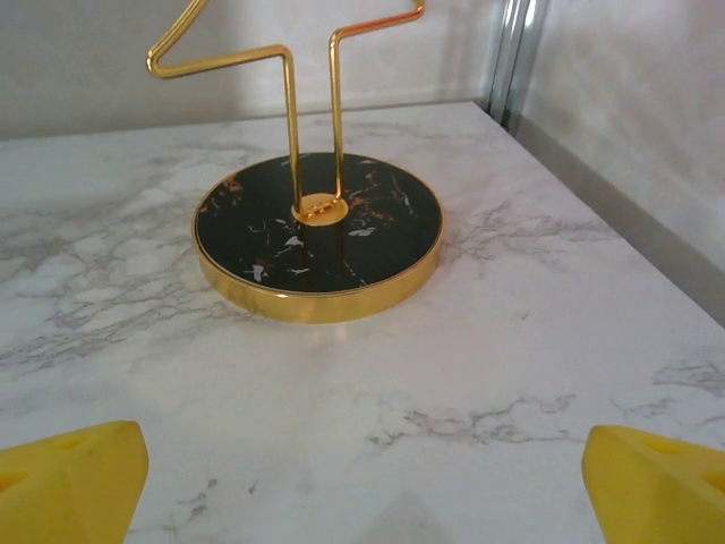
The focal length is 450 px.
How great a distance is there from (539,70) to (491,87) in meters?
0.052

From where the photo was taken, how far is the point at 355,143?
39.3 cm

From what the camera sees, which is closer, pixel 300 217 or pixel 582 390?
pixel 582 390

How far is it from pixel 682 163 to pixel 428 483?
0.292m

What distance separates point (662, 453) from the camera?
0.249 feet

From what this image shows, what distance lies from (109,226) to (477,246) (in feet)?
0.803

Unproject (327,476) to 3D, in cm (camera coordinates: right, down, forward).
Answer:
(-1.4, 8.0, 17.6)

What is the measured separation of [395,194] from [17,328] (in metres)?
0.226

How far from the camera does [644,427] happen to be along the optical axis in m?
0.193

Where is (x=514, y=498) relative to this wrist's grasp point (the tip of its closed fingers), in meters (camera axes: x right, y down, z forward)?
(0.059, 0.050, 0.078)

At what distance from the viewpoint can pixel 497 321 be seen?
0.241m

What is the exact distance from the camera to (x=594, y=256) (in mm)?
283

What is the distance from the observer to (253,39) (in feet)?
1.301

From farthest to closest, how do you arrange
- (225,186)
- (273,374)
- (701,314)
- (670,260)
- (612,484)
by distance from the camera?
1. (670,260)
2. (225,186)
3. (701,314)
4. (273,374)
5. (612,484)

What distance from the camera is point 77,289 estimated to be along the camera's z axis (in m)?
0.252

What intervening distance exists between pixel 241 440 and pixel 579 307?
19.1cm

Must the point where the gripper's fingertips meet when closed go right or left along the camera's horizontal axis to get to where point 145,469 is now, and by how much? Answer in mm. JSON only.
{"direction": "left", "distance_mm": 47}

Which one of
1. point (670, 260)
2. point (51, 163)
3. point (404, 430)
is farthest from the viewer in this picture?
point (51, 163)

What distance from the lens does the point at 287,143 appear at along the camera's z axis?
15.37 inches

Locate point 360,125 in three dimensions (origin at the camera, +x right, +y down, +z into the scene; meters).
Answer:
(-0.001, -0.142, 0.421)

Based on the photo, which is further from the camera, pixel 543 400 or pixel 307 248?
pixel 307 248

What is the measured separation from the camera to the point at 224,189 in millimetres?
293

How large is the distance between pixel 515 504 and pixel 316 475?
7.8cm

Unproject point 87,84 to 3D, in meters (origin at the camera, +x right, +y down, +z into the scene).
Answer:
(-0.240, -0.167, 0.386)

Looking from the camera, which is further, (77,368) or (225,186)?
(225,186)

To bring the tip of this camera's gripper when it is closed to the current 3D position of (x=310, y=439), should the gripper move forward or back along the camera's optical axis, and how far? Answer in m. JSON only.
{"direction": "forward", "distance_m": 0.095}

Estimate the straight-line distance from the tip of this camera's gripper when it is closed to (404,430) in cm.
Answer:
10.5
